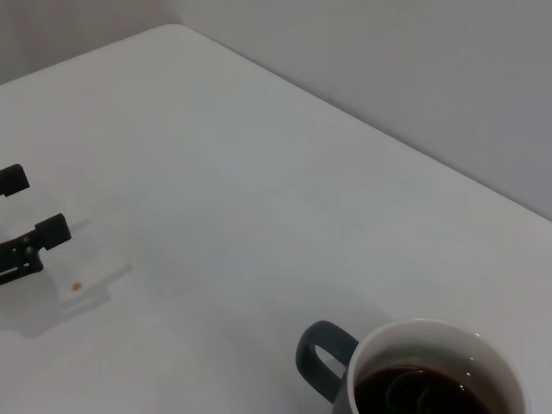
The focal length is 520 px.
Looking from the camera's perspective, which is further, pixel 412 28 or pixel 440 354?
pixel 412 28

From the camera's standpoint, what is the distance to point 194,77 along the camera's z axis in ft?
1.94

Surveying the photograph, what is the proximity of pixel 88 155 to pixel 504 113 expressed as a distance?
360 mm

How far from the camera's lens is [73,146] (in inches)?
19.73

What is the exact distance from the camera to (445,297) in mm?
367

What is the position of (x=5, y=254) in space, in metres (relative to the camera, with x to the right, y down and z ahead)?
(-0.176, 0.029, 0.336)

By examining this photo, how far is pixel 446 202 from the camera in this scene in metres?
0.43

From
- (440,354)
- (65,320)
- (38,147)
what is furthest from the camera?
(38,147)

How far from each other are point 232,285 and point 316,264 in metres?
0.07

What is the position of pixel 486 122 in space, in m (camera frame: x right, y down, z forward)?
(0.158, -0.067, 0.408)

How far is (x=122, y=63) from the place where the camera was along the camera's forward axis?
24.22 inches

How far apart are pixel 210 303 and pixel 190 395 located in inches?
2.65

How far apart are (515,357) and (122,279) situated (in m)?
0.27

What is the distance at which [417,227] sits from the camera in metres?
0.41

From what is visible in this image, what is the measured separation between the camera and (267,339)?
1.134 feet

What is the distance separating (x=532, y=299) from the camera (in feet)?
1.20

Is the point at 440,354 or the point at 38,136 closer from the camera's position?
the point at 440,354

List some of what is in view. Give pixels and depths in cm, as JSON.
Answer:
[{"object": "cup", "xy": [413, 370], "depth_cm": 26.1}]
